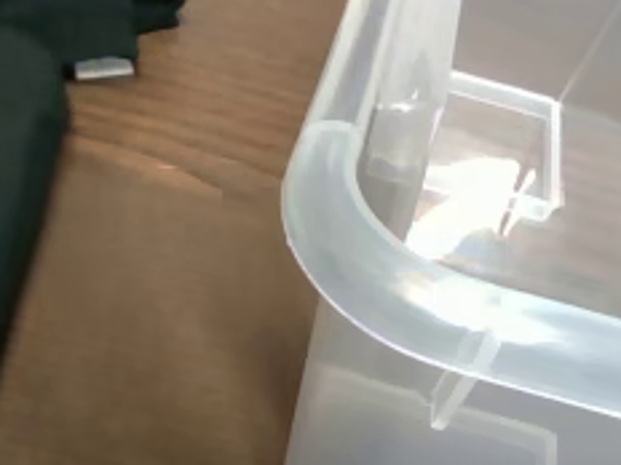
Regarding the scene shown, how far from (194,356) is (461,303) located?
0.158m

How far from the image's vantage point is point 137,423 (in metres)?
0.245

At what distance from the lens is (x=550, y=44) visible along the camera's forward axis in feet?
1.236

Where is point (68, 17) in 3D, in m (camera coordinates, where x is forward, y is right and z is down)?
(0.335, -0.095, -0.083)

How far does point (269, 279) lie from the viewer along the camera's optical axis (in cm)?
29.4

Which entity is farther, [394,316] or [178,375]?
[178,375]

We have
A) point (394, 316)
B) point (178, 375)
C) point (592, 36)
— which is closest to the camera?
point (394, 316)

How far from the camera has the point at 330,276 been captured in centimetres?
12.4

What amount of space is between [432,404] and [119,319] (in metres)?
0.141

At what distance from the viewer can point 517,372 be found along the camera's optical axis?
12.1 cm

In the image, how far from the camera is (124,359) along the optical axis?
10.21 inches

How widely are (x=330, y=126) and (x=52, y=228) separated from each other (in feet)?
0.579

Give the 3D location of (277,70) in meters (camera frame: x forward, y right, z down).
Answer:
(0.379, -0.016, -0.069)

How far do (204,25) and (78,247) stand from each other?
14.6 centimetres

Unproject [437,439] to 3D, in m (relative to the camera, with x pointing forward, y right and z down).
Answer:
(0.162, 0.023, 0.039)

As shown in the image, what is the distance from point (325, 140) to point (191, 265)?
162 mm

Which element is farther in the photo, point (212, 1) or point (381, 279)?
point (212, 1)

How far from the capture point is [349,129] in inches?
5.44

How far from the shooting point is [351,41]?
0.517 ft

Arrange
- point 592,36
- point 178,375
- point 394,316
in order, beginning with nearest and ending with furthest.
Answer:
point 394,316 → point 178,375 → point 592,36

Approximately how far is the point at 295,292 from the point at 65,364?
3.19 inches

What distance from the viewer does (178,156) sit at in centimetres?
32.8

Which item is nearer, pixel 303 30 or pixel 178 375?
pixel 178 375
